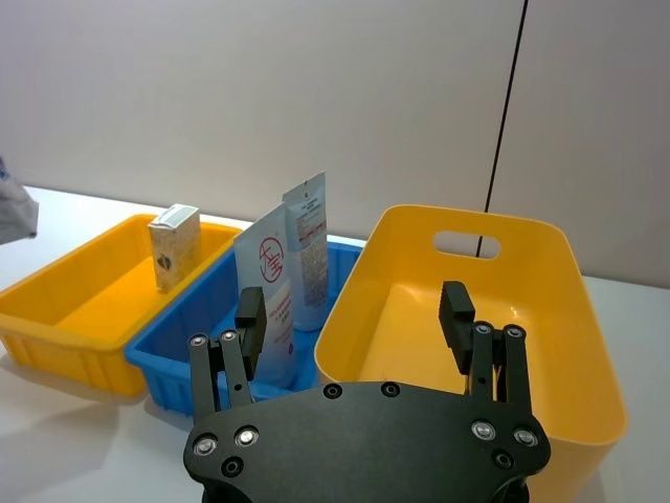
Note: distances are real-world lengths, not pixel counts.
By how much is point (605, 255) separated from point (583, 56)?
26.7cm

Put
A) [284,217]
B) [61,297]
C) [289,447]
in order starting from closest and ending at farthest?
[289,447]
[284,217]
[61,297]

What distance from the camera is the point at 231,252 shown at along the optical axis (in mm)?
481

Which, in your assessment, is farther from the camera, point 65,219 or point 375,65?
point 65,219

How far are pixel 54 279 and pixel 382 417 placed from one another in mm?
469

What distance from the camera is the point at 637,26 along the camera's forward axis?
43.7 cm

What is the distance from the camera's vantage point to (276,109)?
604 mm

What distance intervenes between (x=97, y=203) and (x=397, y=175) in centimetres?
56.3

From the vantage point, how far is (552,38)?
1.520 ft

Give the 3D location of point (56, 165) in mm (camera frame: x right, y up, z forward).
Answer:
(-547, 166, 794)

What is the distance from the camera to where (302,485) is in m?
0.09

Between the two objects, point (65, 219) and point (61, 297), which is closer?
point (61, 297)

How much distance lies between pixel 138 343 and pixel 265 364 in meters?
0.11

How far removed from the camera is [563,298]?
14.54 inches

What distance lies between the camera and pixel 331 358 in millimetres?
298

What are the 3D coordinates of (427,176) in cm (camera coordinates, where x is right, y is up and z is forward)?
(12.9, 10.5, 58.7)

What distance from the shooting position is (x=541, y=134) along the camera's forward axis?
1.693ft

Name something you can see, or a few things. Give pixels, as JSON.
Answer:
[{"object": "large yellow bin", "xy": [482, 313]}]
